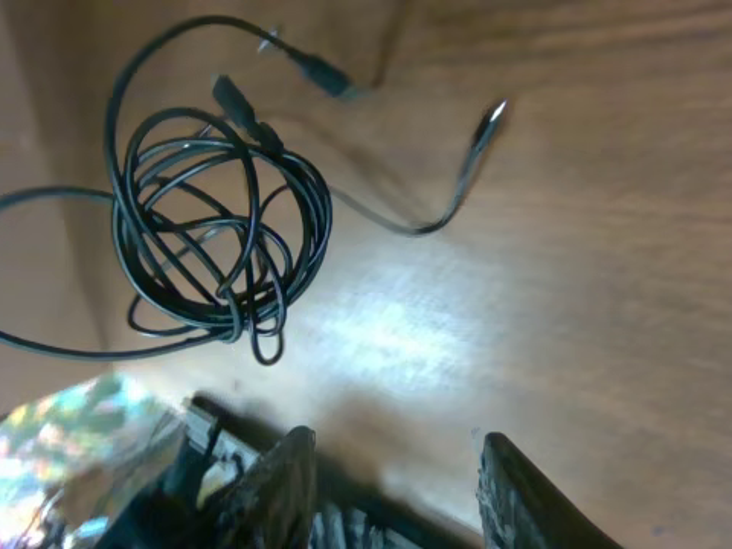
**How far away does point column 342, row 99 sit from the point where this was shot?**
Point column 342, row 99 sits about 322 mm away.

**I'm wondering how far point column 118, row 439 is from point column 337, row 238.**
I'd say 2629 mm.

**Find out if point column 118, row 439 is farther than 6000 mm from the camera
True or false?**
false

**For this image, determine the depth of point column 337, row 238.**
Somewhere near 362 mm.

